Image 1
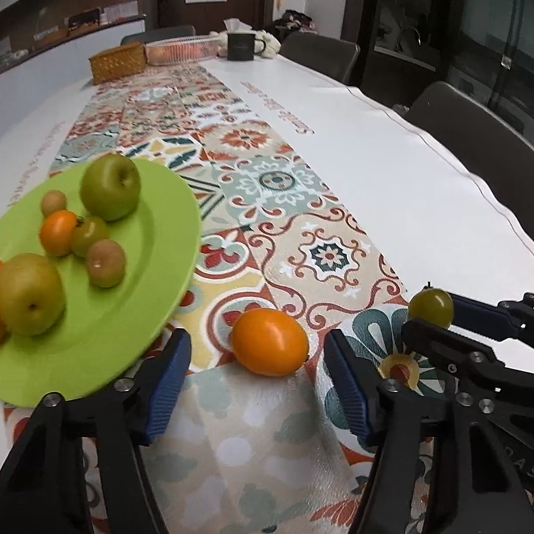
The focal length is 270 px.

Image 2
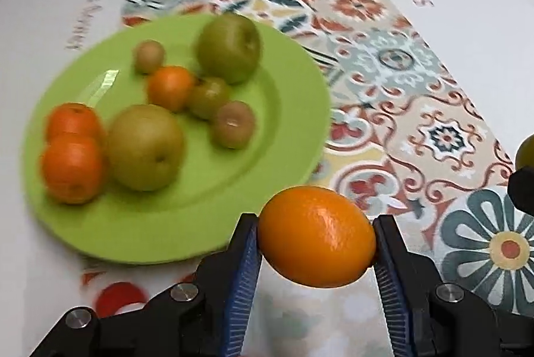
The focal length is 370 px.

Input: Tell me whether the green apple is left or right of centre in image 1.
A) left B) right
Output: A) left
